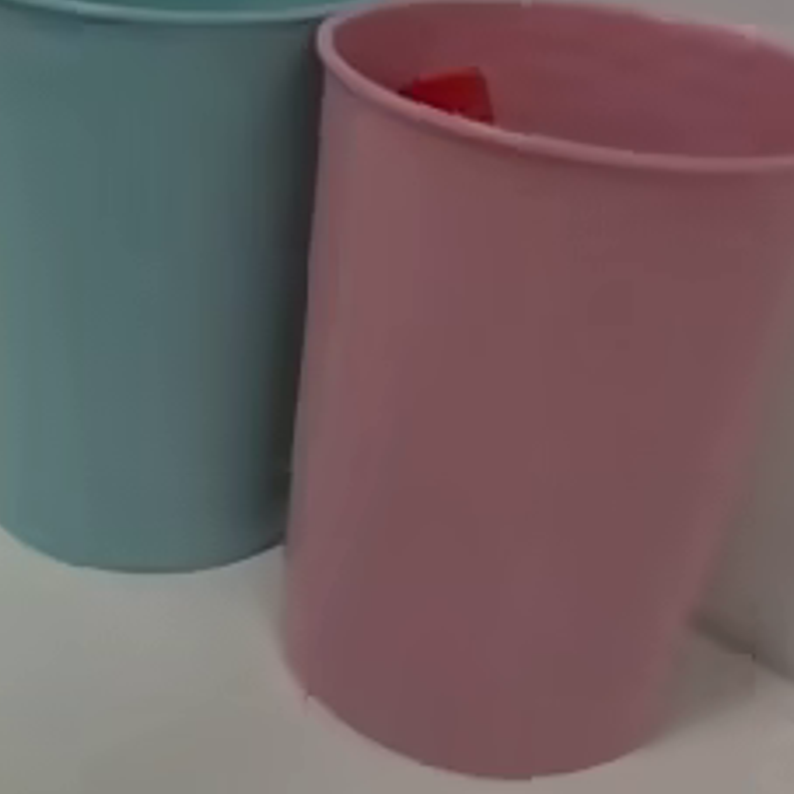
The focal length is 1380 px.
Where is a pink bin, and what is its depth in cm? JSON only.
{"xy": [522, 414], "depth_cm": 39.7}
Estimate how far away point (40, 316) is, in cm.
50.1
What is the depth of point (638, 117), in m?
0.480
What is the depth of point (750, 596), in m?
0.532
